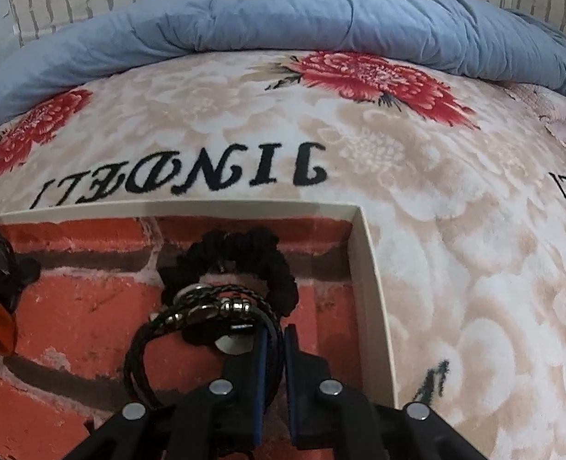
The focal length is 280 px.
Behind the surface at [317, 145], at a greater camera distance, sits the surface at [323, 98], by 0.049 m.
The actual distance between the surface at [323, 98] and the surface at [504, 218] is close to 0.210 m.
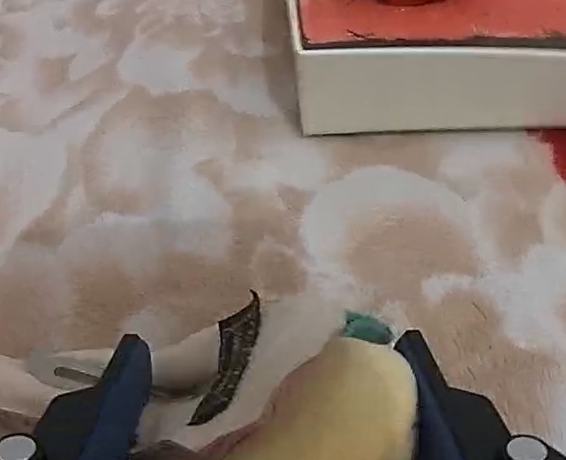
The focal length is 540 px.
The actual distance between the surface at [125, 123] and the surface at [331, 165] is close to 0.083 m.
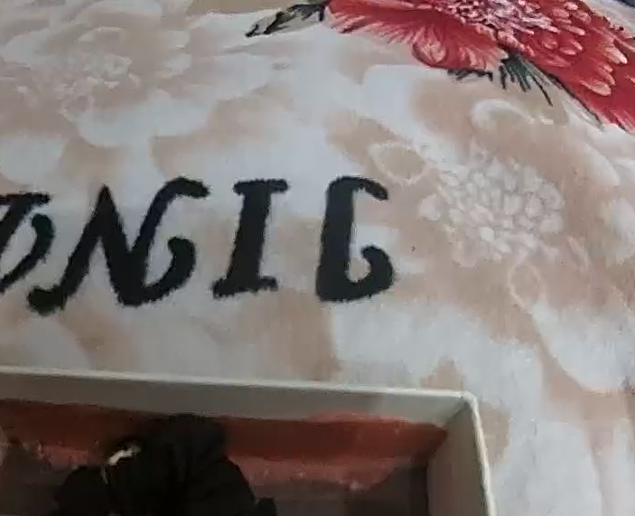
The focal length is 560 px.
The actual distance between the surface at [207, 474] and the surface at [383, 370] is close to 0.062 m.
